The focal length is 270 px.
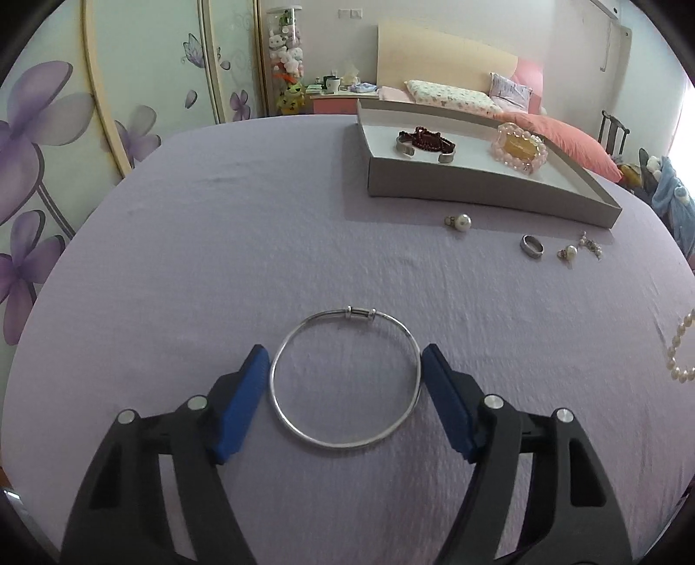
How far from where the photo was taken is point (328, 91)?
1515 millimetres

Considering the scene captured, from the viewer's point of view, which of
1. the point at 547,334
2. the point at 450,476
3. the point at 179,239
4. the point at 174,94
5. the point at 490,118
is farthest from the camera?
the point at 174,94

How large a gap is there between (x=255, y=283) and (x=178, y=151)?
30.5cm

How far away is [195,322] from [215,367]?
0.107 feet

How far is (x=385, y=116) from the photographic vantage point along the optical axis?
0.315 m

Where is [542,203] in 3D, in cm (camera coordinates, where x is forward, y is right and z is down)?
(19.5, 18.7, -7.7)

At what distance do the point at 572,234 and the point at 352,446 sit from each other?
273 millimetres

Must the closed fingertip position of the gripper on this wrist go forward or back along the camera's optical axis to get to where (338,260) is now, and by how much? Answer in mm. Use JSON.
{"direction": "forward", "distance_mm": 33}

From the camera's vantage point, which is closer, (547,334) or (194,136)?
(547,334)

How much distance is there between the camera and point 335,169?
0.233m

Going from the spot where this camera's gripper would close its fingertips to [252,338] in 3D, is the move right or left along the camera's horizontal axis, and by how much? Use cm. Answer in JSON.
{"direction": "left", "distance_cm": 4.8}

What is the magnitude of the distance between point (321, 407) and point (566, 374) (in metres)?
0.143

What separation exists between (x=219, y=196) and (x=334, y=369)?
7.19 inches

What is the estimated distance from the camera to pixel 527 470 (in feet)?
0.273

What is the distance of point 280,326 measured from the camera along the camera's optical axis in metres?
0.135

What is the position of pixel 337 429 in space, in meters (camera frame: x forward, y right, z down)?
(0.104, -0.004, 0.063)

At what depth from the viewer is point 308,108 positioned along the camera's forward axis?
5.388 ft

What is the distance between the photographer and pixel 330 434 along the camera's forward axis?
102 millimetres

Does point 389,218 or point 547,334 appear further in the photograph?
point 389,218

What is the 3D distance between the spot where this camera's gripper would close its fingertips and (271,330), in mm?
40

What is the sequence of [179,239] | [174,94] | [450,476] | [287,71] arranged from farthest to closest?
[287,71], [174,94], [179,239], [450,476]

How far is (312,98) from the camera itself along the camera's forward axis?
1508mm

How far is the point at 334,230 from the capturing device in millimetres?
179

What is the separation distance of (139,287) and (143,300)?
0.016 metres

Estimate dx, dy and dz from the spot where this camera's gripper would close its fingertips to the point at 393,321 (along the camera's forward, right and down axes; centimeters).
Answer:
(0.6, 2.5, -1.5)

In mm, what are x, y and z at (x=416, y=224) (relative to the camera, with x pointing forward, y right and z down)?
(186, 51, -43)

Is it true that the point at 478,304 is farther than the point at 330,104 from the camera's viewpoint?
No
